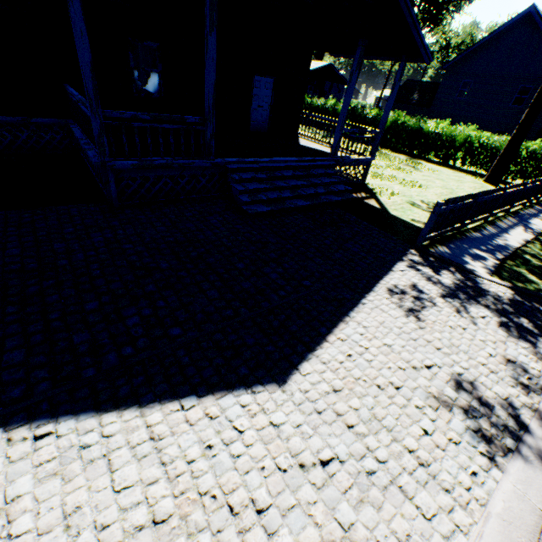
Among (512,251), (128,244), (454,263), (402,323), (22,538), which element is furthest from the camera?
(512,251)

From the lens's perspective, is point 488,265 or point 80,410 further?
point 488,265

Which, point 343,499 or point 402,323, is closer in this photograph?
point 343,499

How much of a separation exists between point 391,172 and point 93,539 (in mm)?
16712

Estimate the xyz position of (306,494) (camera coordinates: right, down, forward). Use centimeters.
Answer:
(31, 199, 241)

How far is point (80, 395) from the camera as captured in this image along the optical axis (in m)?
2.88

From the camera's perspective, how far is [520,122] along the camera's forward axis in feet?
47.5

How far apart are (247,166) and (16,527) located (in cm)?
763

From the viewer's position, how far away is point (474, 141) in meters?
18.5

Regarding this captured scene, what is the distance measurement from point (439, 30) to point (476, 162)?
66793 mm

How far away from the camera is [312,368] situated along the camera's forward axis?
353 cm

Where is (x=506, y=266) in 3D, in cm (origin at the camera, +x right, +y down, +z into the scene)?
(595, -12, 684)

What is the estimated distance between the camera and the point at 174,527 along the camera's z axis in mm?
2117

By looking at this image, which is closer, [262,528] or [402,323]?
[262,528]

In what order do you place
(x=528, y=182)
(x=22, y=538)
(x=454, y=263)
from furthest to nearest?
(x=528, y=182)
(x=454, y=263)
(x=22, y=538)

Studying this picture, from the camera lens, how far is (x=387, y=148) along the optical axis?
2220 centimetres

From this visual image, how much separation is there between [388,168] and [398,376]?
48.2 feet

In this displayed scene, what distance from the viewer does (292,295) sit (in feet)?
15.7

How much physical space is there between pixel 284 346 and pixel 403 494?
1933 mm

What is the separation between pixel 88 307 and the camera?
153 inches

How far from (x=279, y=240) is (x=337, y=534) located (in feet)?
16.8

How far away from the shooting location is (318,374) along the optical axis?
347 cm

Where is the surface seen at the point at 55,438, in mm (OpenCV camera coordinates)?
(-2010, 1560, 2527)
